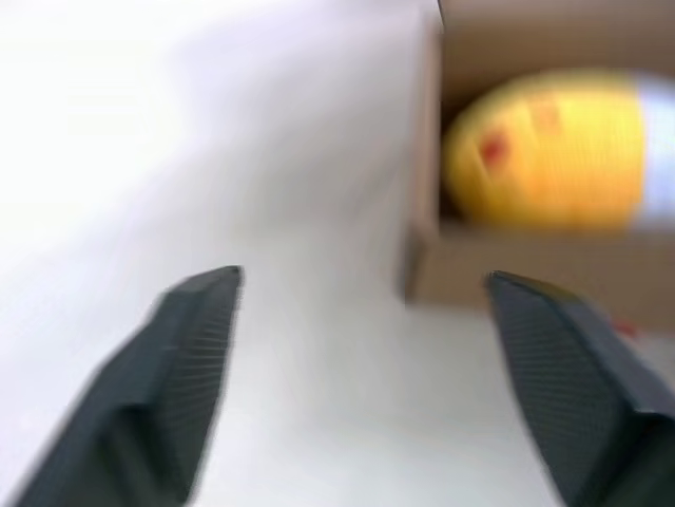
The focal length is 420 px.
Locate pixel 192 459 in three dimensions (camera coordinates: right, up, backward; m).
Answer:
(-0.025, -0.035, -0.071)

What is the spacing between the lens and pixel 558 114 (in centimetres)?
14.5

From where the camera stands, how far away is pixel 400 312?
0.164 m

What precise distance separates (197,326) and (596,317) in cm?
6.7

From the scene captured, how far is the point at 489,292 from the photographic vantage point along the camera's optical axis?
3.93 inches

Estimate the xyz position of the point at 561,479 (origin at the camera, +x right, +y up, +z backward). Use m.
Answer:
(0.038, -0.038, -0.070)

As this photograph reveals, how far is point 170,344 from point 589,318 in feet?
0.225

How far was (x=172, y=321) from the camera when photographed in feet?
0.229

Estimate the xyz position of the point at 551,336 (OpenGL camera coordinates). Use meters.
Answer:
(0.038, -0.014, -0.073)

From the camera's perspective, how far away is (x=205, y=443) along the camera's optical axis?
0.253 ft

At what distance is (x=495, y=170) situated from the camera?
0.492 ft

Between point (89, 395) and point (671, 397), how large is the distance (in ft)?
0.275

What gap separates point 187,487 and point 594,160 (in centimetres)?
14.8

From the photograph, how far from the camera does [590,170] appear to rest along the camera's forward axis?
137 mm

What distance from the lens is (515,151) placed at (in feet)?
0.482

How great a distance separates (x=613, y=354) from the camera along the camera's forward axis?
0.206ft

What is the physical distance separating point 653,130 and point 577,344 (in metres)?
0.112
